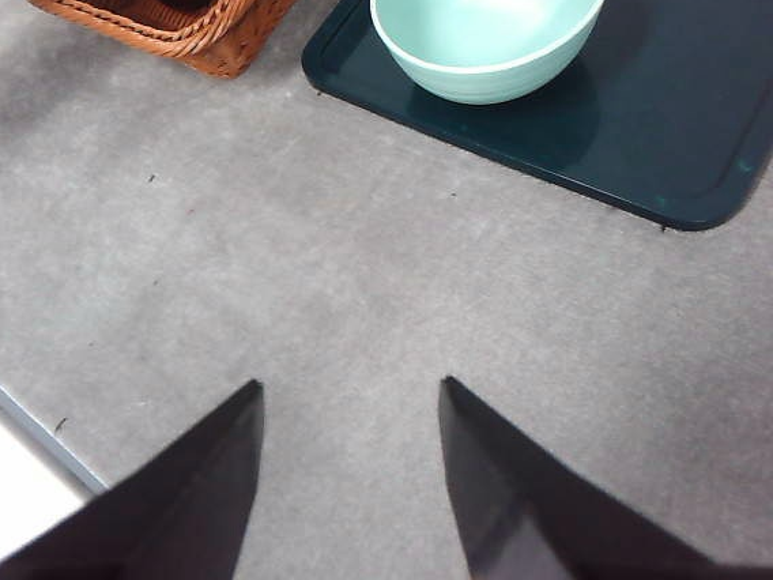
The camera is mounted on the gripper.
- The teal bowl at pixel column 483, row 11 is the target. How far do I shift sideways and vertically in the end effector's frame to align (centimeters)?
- right by 8.2 centimeters, then up by 7.3 centimeters
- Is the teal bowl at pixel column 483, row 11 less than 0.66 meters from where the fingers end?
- yes
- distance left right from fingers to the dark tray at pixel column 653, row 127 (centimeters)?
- right by 15.6 centimeters
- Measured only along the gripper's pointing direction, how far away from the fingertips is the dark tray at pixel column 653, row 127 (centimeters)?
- roughly 21.3 centimeters
